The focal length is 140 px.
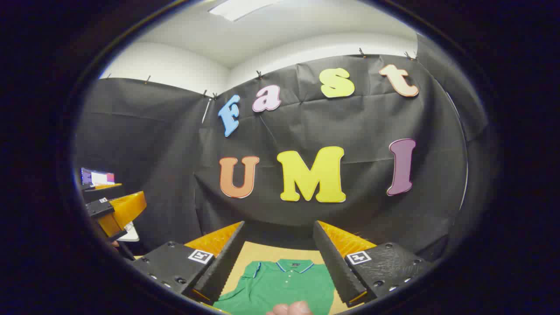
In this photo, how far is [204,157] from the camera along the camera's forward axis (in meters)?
1.001

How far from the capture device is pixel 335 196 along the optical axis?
0.625m

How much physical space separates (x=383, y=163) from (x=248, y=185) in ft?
2.472

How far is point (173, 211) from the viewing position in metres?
0.727

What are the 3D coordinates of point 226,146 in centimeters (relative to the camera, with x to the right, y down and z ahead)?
(-40.0, -11.9, 98.0)

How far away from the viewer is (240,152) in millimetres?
909

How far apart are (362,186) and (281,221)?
1.567 feet

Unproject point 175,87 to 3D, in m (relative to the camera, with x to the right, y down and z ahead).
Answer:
(-0.990, -0.787, 0.854)

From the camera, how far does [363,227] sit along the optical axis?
55.5 cm

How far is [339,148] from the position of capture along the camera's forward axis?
2.093 ft

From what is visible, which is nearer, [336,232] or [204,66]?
[336,232]

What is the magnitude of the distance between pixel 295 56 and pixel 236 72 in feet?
3.238

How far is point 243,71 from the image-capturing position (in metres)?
1.607

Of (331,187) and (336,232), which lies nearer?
(336,232)

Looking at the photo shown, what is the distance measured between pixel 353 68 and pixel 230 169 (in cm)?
112.0

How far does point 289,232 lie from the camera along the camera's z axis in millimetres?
698

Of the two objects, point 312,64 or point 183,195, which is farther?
point 183,195
